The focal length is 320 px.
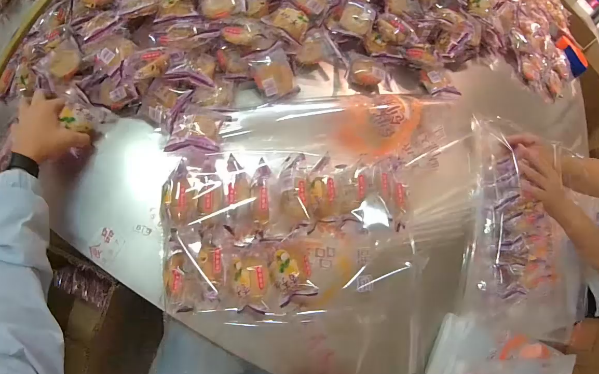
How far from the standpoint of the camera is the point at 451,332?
0.42 meters

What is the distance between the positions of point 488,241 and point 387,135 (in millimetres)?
268

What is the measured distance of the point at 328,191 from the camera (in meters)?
0.40

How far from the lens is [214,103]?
426mm

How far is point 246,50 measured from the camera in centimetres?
46.5

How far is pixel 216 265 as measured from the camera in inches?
13.65

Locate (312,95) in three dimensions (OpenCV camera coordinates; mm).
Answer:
(23, -151, 513)

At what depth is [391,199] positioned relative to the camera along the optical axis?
0.42 meters

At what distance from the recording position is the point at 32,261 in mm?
252

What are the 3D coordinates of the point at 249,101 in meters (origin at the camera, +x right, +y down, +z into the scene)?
(-0.074, -0.134, 0.482)

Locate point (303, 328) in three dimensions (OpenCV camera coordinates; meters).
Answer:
(0.009, 0.191, 0.404)

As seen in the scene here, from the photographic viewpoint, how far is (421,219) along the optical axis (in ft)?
1.52

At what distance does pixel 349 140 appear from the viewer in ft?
1.67
